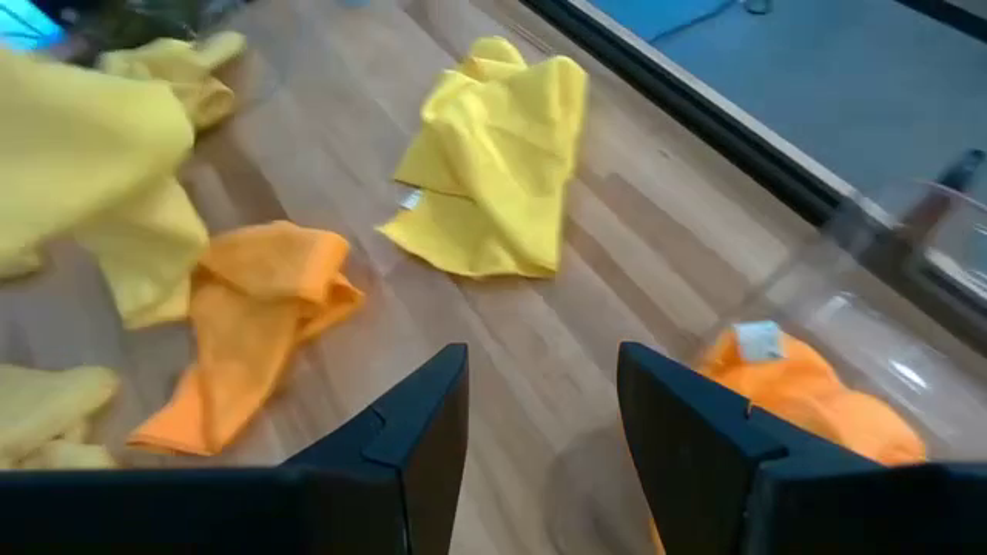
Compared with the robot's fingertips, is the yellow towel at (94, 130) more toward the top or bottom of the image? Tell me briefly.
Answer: The yellow towel at (94, 130) is closer to the top edge than the robot's fingertips.
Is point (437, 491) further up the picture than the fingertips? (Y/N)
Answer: N.
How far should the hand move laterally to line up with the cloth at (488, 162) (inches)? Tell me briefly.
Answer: That's 0.9 inches left.
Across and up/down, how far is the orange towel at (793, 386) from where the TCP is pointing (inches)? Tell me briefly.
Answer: You'd go 5.3 inches right and 3.2 inches down.
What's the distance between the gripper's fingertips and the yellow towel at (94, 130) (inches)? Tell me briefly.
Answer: Estimated at 12.9 inches.
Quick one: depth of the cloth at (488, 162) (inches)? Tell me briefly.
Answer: Roughly 16.0 inches.
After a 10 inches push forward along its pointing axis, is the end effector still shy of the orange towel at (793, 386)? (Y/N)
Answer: N
